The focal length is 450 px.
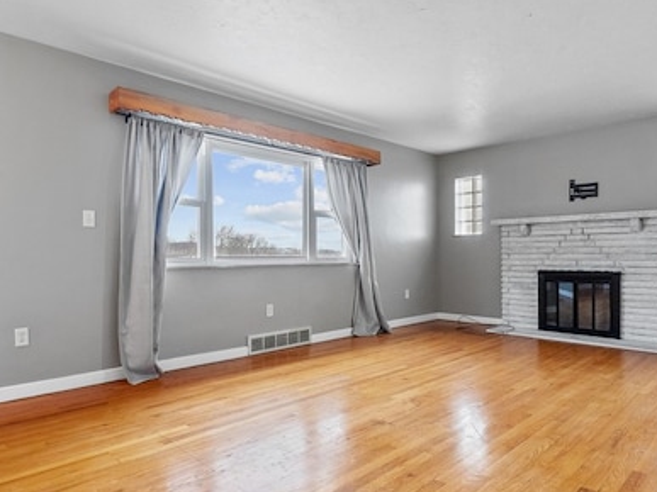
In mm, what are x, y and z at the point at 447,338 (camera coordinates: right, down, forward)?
(1339, 1052, 5066)

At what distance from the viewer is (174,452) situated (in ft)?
7.03

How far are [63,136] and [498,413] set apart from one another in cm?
340

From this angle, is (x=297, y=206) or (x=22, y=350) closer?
(x=22, y=350)

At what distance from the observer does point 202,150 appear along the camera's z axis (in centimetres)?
402

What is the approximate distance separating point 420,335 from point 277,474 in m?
3.63

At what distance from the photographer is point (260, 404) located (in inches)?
111

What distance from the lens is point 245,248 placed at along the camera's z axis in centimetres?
432

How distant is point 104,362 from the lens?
333cm

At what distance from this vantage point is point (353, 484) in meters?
1.82

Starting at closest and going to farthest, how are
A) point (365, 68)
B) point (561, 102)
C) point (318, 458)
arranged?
point (318, 458), point (365, 68), point (561, 102)

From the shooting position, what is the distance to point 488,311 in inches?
238

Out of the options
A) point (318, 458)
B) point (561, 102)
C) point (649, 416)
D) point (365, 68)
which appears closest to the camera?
point (318, 458)

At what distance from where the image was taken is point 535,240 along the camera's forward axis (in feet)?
18.0

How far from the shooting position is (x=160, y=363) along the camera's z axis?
3633 mm

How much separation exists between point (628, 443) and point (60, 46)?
420 centimetres

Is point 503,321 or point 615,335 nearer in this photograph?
point 615,335

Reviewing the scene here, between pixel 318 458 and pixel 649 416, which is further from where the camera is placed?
pixel 649 416

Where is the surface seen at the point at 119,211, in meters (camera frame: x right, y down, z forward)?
(-1.58, -0.26, 3.44)

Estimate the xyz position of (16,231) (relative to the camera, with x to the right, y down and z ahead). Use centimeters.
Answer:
(-205, -9, 298)

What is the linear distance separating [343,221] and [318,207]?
0.33 meters

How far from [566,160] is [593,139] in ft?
1.11

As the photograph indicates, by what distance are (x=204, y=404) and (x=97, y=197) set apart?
1.71m
